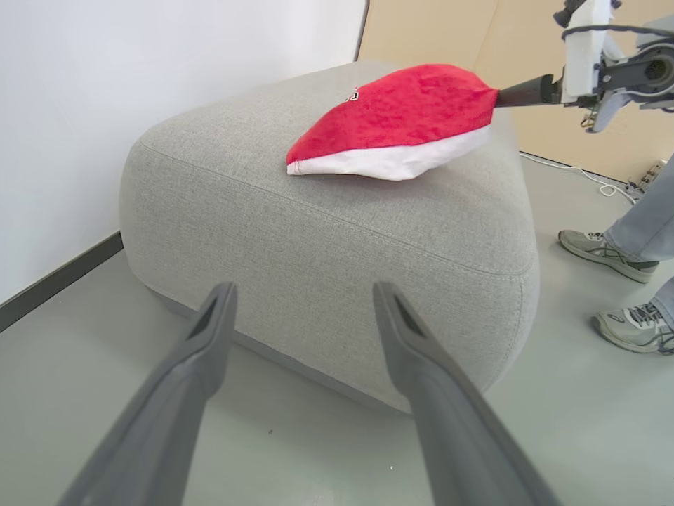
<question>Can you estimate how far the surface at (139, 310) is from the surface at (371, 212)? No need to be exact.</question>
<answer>approx. 19 inches</answer>
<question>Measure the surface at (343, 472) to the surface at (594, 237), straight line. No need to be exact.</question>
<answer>approx. 40 inches</answer>
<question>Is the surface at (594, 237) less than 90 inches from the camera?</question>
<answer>yes</answer>
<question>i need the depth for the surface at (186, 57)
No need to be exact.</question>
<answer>approx. 26 inches</answer>
